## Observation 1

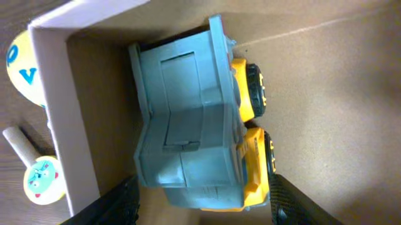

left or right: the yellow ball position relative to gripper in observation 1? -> left
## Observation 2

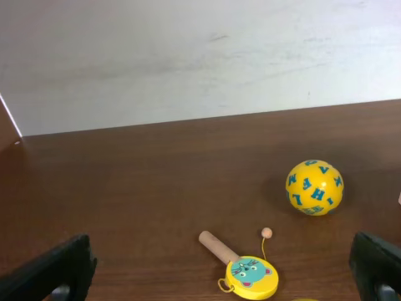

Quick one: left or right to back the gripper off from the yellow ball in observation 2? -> left
